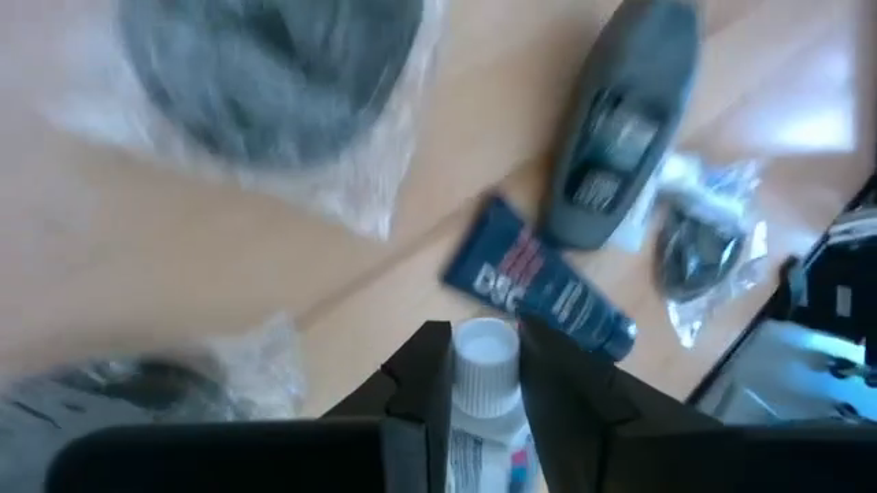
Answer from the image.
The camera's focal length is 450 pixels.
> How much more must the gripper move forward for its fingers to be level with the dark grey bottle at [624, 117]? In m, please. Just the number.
0.089
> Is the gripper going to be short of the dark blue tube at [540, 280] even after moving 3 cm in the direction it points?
yes
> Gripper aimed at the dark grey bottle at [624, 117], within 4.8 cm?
no
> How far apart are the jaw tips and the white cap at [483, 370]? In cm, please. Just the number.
1.8
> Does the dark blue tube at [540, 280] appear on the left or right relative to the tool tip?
right
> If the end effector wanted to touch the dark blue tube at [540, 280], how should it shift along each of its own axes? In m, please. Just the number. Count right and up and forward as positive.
[0.031, -0.020, 0.077]
